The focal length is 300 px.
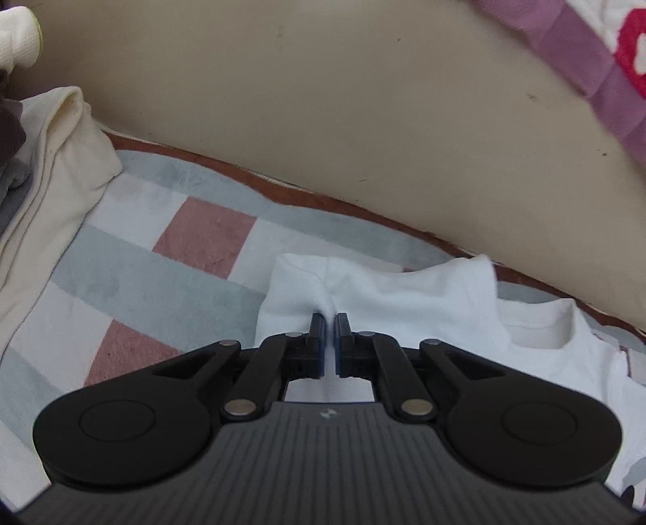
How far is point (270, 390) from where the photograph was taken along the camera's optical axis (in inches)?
2.85

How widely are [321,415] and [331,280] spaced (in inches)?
4.74

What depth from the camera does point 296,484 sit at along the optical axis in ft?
0.144

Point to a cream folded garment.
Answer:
[53, 178]

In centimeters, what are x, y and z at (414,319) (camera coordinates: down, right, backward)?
(3.3, 5.6, -18.0)

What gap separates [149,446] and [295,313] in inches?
4.60

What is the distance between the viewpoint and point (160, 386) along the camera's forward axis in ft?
0.223

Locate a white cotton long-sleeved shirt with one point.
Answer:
(408, 295)

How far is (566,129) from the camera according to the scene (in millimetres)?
183

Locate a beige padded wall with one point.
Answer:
(363, 121)

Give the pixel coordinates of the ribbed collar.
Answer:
[541, 327]

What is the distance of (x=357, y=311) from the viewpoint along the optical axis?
0.178m

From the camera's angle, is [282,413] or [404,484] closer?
[404,484]

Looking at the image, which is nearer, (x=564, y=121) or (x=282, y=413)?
(x=282, y=413)

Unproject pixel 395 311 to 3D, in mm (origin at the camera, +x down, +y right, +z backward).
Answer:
(28, 43, -179)

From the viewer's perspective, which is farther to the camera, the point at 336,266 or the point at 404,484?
the point at 336,266

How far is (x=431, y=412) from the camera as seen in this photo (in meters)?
0.061

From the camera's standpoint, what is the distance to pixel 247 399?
0.068 meters

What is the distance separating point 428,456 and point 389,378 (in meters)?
0.029

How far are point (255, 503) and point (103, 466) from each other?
3.3cm

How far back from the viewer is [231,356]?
0.287 feet
